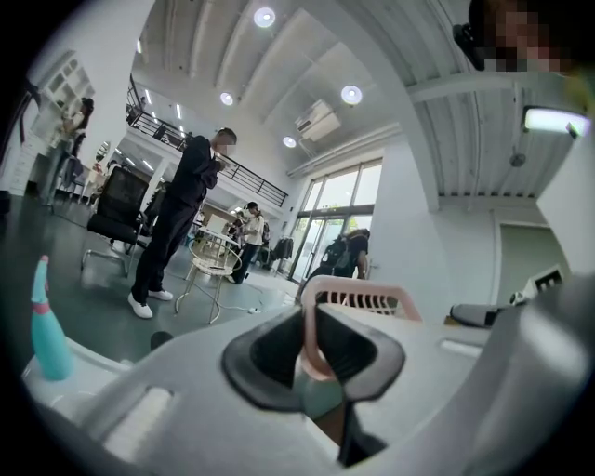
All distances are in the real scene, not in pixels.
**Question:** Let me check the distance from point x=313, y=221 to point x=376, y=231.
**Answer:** 2.471 metres or so.

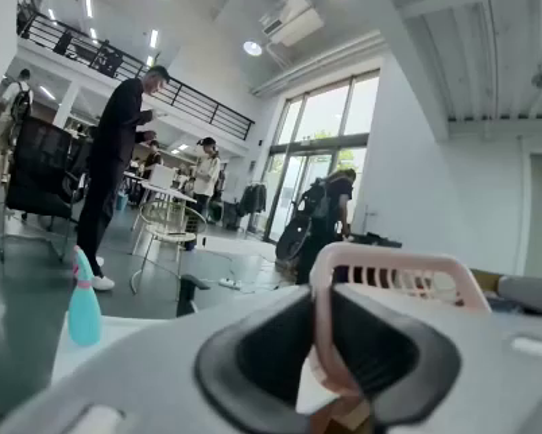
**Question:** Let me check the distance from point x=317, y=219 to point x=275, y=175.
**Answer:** 3.747 metres or so.

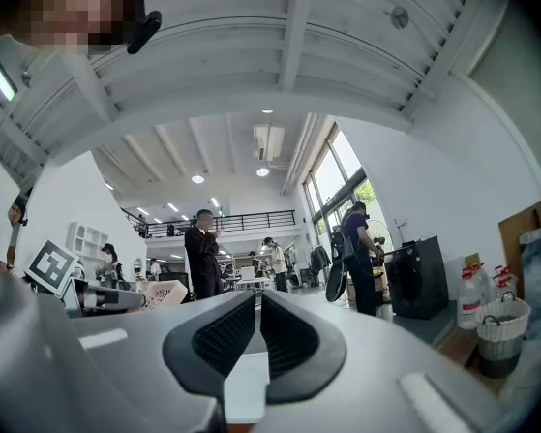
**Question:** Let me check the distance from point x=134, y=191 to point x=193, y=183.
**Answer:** 3.632 metres or so.

